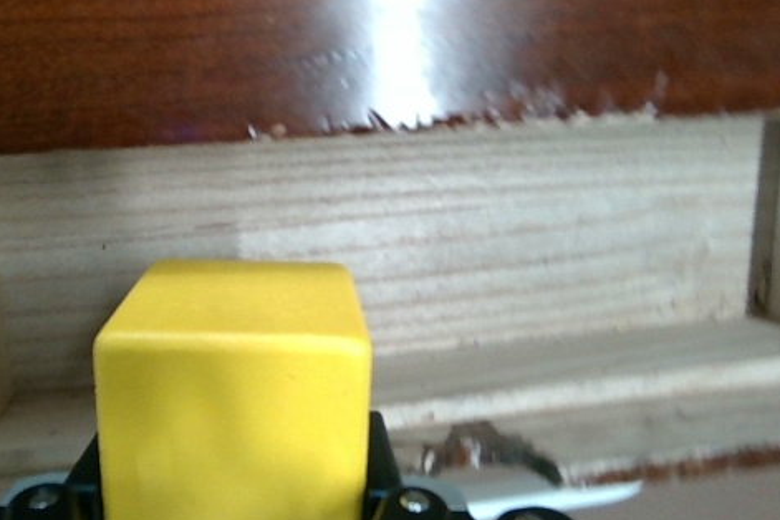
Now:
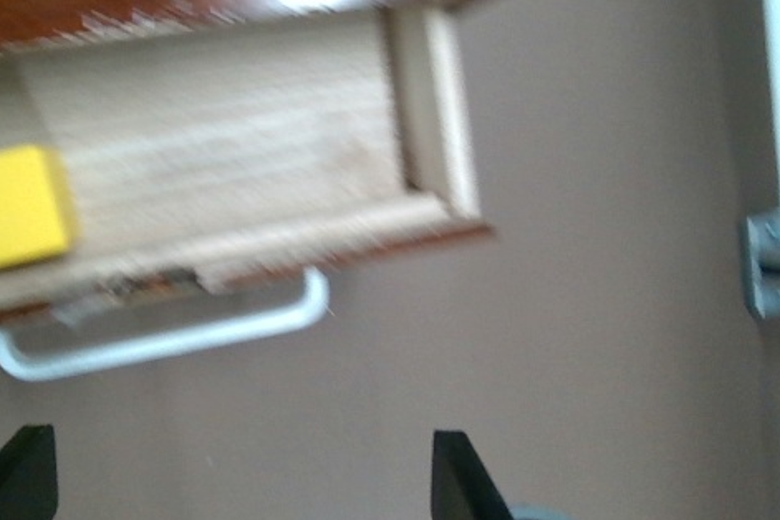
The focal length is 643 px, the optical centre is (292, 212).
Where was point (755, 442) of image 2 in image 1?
out of view
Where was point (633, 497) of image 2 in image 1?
out of view
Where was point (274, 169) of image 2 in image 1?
[591, 272]
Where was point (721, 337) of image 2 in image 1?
out of view
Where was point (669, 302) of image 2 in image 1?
out of view
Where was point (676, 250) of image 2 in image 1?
out of view
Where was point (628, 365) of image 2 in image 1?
out of view
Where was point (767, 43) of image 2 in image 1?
out of view
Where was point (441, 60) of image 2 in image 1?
out of view
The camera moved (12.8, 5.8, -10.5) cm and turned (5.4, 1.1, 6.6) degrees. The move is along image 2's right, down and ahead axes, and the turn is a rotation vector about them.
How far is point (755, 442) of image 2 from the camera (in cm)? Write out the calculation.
Same point in image 1: out of view, so can't triangulate
Depth by eye ~ 56.6 cm
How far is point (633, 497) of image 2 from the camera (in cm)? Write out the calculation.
Same point in image 1: out of view, so can't triangulate
Depth by eye ~ 54.7 cm
